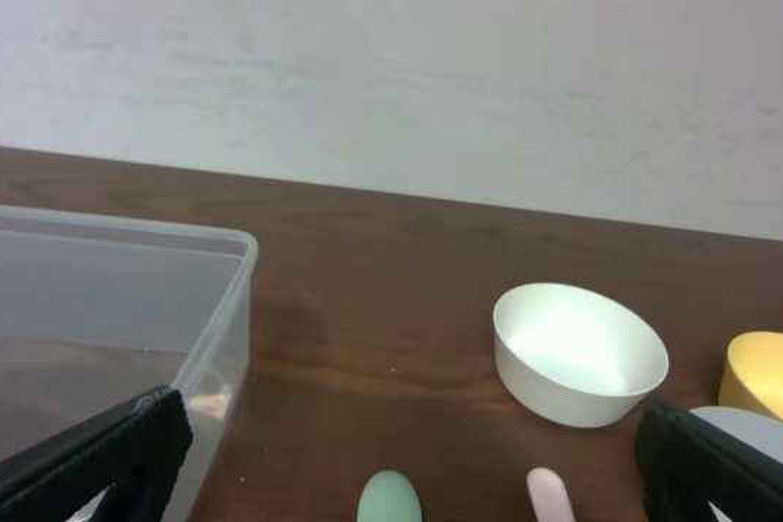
<question>is the container near column 580, row 353 thinner than 8.8 cm across
Yes or no?</question>
<answer>No</answer>
